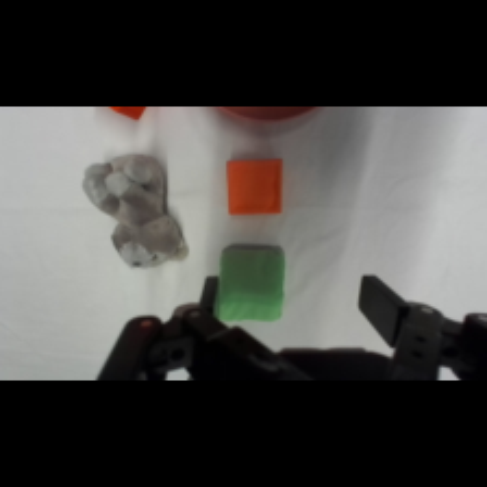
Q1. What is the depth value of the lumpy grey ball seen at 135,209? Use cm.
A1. About 28.1 centimetres.

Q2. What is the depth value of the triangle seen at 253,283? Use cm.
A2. About 31.4 centimetres.

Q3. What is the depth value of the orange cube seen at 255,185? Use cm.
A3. About 27.0 centimetres.

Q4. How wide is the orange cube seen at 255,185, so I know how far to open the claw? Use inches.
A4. Roughly 2.2 inches.

